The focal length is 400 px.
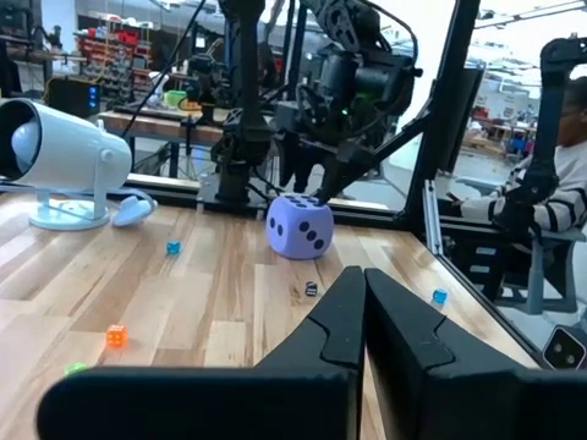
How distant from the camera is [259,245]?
2.021 ft

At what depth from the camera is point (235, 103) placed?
0.69 meters

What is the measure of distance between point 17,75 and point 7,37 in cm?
31.4

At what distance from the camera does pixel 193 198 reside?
0.74m

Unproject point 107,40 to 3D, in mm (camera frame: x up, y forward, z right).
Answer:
(1448, 3319, -1497)

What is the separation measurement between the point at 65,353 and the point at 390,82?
45.8 cm

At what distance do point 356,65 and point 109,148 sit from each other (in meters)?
0.36

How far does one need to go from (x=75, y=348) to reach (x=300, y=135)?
14.62 inches

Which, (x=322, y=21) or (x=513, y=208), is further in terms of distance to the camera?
(x=513, y=208)

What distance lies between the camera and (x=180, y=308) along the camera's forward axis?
43.3 cm

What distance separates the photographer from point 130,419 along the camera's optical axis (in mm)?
37

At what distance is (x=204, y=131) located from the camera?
166.0 cm

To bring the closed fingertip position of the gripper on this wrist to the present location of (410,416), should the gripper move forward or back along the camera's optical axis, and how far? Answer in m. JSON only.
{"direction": "back", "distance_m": 0.044}

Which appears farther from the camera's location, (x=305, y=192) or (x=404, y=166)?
(x=404, y=166)

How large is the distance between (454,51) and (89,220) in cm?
65.6

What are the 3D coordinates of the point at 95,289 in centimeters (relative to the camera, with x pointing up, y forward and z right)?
(-7.6, 45.1, -21.6)

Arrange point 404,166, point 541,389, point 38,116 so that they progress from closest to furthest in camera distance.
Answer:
point 541,389 < point 38,116 < point 404,166

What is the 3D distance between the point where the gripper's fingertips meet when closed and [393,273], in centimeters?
49.6

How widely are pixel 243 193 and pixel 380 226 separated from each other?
0.890 feet

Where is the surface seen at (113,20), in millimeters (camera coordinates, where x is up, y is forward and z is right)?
(1674, 3433, -1500)

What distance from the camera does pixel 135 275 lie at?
489 mm

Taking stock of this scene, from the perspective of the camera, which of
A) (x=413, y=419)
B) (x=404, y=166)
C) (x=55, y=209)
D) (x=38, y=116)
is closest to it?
(x=413, y=419)

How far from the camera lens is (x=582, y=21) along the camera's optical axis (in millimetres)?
2952

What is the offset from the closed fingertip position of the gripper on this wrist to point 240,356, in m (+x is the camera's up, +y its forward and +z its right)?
(-0.107, 0.263, -0.068)

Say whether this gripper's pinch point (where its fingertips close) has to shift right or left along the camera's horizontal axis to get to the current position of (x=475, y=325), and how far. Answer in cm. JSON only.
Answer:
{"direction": "right", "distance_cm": 20.6}

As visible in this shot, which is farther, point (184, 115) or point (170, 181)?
point (184, 115)

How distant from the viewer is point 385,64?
1.644 ft
